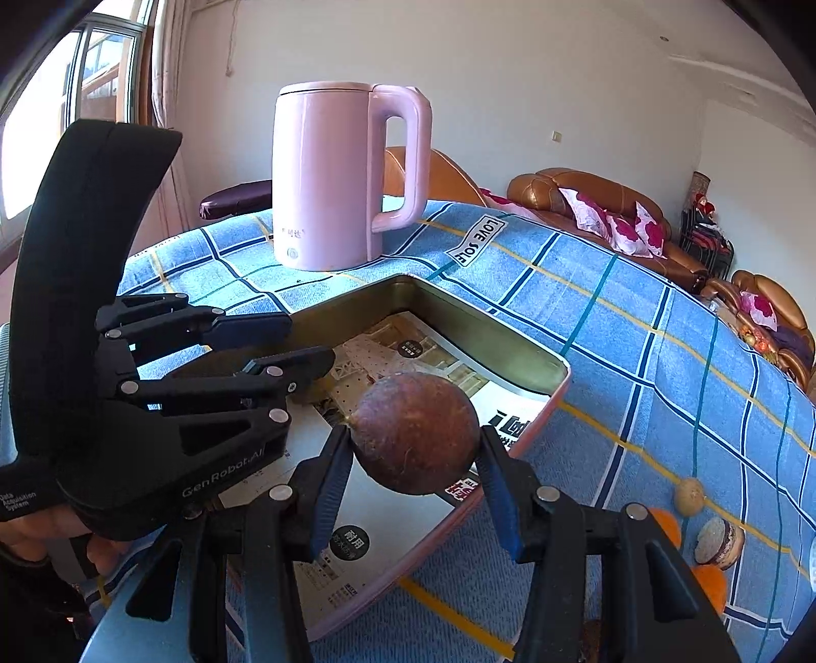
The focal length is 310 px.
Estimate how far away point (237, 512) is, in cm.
6.7
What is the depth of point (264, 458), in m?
0.092
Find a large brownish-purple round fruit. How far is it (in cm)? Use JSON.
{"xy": [414, 427], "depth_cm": 9.6}
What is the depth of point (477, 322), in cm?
21.8
